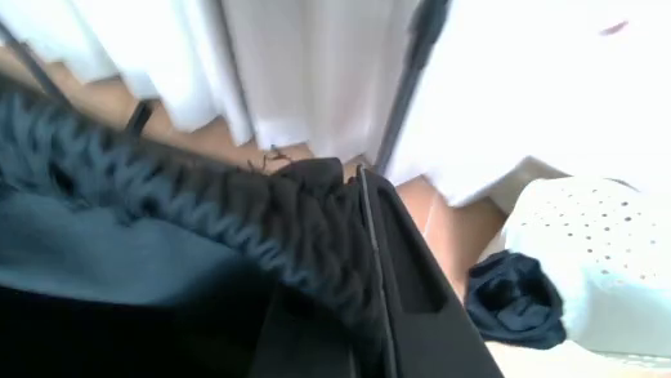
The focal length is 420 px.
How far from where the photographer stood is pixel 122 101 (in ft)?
4.236

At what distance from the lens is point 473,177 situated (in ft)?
3.366

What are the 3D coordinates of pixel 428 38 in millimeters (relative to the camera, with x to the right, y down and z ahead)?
(94, -154, 431)

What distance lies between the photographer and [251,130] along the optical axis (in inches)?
46.82

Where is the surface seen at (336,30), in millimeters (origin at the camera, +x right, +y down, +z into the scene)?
(1, -271, 717)

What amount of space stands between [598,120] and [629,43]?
208mm

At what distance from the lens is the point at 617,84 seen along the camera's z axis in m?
0.655

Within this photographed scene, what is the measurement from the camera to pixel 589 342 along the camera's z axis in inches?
39.68

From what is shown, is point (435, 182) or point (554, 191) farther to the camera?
point (435, 182)

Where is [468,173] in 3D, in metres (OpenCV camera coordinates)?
(0.326, -0.037, 1.037)

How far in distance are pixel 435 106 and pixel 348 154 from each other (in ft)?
1.195

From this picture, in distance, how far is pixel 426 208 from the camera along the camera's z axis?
4.008 ft

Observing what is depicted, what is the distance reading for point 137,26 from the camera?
0.859m

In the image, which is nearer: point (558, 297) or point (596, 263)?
point (558, 297)

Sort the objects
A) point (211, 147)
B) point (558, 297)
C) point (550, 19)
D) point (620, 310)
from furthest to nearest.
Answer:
point (211, 147), point (620, 310), point (558, 297), point (550, 19)

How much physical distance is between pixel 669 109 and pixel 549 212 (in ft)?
1.439

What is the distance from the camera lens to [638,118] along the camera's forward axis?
0.701 metres

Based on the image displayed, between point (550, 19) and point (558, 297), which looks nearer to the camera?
point (550, 19)

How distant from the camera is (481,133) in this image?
35.89 inches

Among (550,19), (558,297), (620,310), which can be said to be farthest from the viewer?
(620,310)

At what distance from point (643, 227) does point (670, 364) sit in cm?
30.4

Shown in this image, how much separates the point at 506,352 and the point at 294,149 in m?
0.806

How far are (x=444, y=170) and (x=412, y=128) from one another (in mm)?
275
